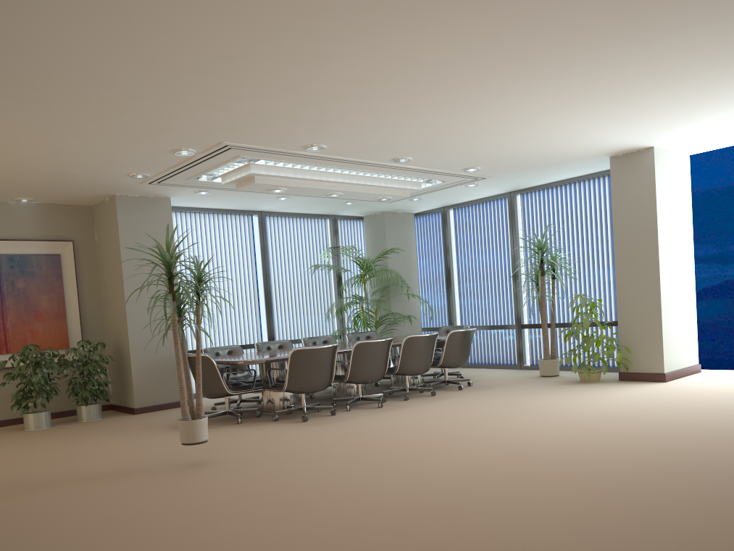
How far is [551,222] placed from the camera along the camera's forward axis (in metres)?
10.6

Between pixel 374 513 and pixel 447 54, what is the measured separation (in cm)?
329

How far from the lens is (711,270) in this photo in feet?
103

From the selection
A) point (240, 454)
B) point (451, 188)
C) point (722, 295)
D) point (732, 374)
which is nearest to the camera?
point (240, 454)

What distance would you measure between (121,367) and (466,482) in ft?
20.9

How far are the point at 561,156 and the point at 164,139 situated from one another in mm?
5042

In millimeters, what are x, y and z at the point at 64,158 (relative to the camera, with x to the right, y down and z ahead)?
(-3192, -1222, 6903)

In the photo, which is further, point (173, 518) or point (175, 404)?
point (175, 404)

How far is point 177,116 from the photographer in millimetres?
5810

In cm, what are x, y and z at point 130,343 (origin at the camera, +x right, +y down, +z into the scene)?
(-328, 94, 880)

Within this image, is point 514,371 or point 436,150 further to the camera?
point 514,371

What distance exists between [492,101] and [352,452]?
342cm

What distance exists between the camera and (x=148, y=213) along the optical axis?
9.17 meters

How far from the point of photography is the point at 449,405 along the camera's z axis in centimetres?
759

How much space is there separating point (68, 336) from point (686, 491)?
325 inches

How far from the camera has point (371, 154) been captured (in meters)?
7.70

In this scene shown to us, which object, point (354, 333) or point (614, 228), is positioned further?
point (354, 333)

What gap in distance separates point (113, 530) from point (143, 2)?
121 inches

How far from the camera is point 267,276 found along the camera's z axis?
11.1 m

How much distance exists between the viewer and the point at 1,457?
6.29m

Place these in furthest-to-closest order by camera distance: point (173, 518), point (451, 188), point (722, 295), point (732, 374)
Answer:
1. point (722, 295)
2. point (451, 188)
3. point (732, 374)
4. point (173, 518)

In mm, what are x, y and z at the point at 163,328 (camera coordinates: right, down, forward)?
(-2920, 755, 9132)

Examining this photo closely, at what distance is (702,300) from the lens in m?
31.3
